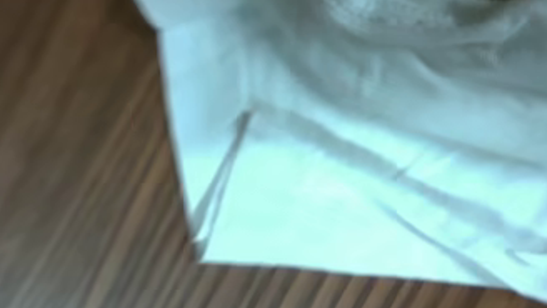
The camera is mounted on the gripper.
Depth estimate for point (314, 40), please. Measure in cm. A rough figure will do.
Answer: 13 cm.
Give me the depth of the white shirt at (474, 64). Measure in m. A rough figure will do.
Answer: 0.12 m.
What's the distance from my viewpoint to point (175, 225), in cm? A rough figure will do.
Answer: 15 cm.
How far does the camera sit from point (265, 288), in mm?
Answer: 157 mm.
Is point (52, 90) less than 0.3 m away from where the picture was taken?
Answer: Yes.
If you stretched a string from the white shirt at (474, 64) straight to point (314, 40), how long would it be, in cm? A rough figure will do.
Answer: 4 cm.
